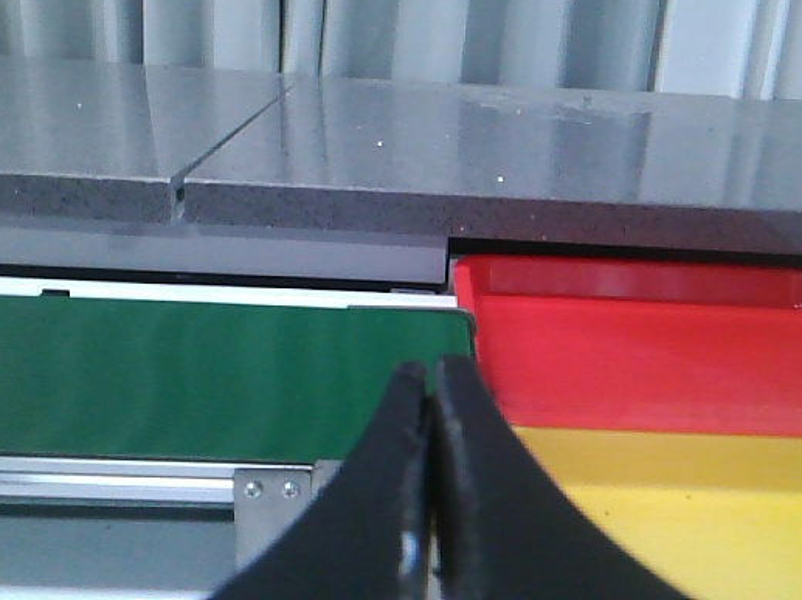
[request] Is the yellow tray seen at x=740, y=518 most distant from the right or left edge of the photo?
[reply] left
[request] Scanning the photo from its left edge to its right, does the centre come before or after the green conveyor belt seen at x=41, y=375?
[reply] after
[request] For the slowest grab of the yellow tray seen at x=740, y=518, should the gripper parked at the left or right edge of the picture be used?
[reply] left
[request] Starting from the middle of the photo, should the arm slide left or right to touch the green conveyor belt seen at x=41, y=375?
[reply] left
